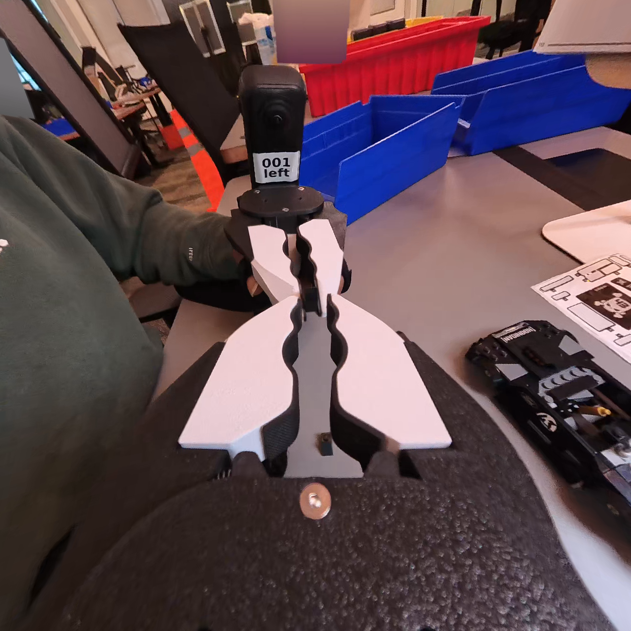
Quick one: depth of pixel (255, 307) in mm? -> 335 millimetres
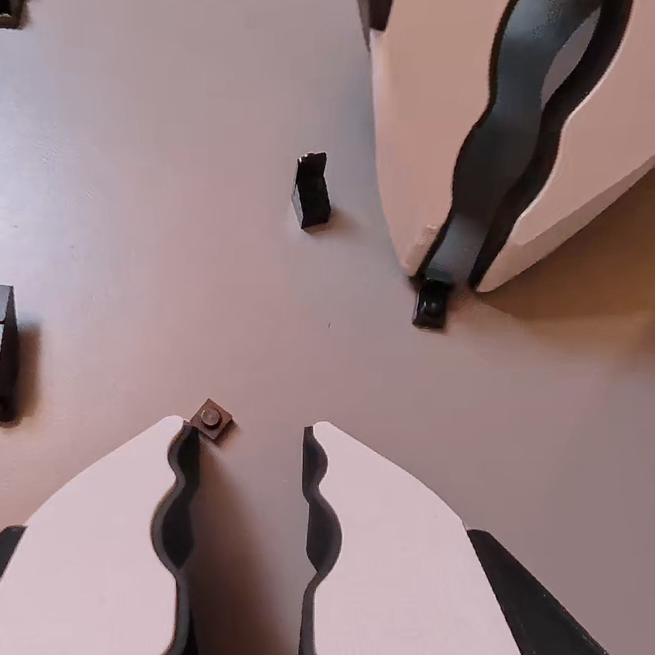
Quick one: depth of pixel (58, 457) in mm? -> 133 millimetres
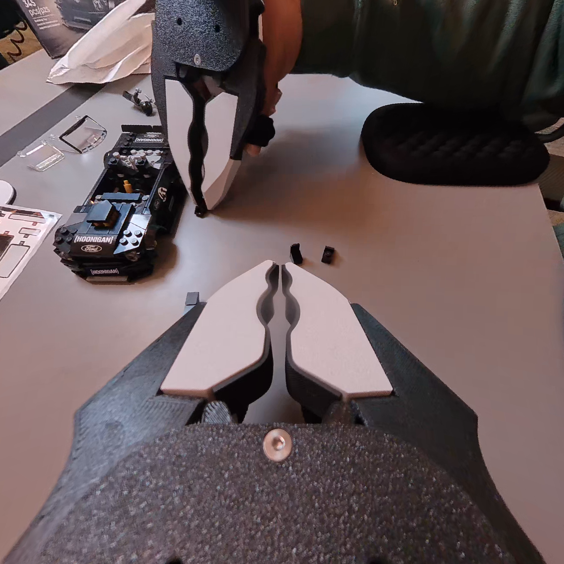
Quick one: depth of pixel (454, 307) in mm? -> 180 millimetres
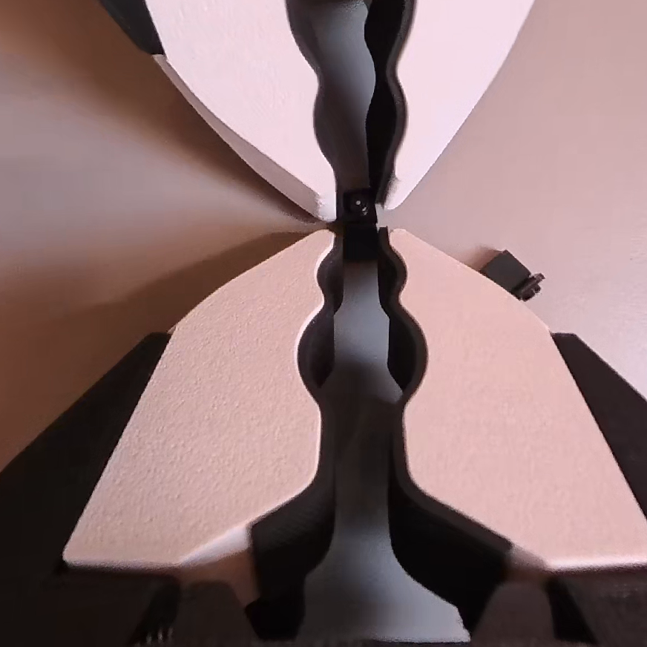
Quick one: depth of pixel (456, 544) in mm? -> 69 millimetres
